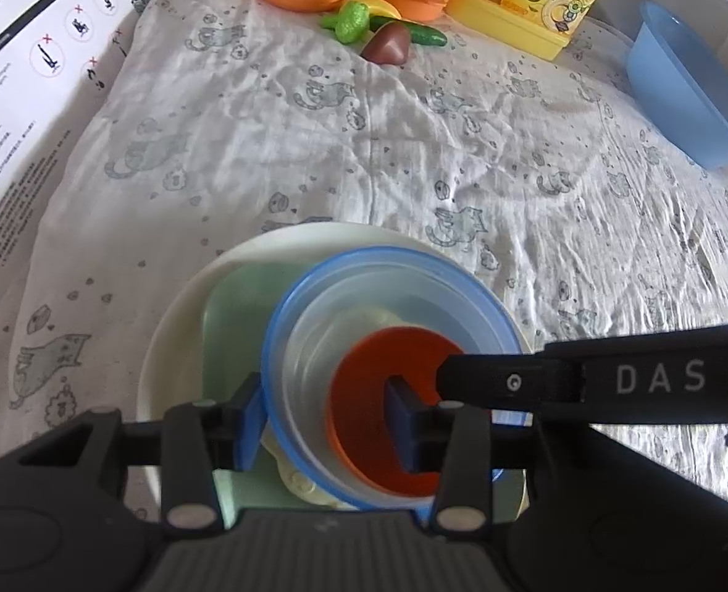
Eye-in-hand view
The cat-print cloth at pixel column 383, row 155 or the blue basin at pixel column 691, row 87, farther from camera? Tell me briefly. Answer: The blue basin, I'd say.
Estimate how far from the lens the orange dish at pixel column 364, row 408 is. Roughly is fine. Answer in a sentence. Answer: The orange dish at pixel column 364, row 408 sits about 15 cm away.
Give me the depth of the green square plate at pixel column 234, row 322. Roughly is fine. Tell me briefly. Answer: Around 20 cm.
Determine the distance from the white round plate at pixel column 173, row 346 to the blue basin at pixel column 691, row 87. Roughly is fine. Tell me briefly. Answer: About 57 cm apart.
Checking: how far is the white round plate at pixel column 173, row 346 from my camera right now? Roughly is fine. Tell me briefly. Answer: Somewhere near 18 cm.
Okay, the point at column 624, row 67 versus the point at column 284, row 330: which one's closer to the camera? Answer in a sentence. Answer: The nearer one is the point at column 284, row 330.
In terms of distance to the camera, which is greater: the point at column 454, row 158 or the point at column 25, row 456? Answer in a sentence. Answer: It's the point at column 454, row 158.
